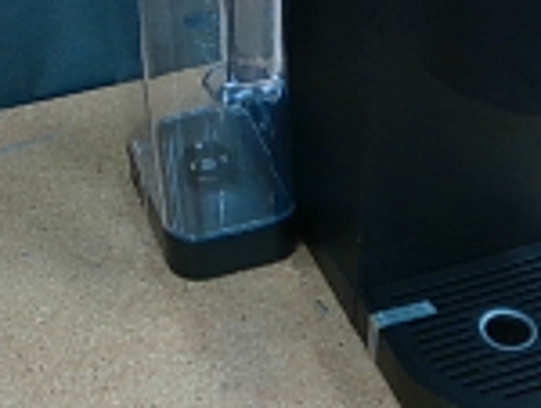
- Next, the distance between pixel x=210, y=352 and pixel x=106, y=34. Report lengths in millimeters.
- It's about 276 mm.
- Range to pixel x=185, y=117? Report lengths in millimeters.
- The depth is 552 mm.
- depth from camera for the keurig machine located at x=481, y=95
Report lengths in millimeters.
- 399 mm, roughly.
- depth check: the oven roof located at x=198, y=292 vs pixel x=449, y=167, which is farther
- I can't find the oven roof in this picture.
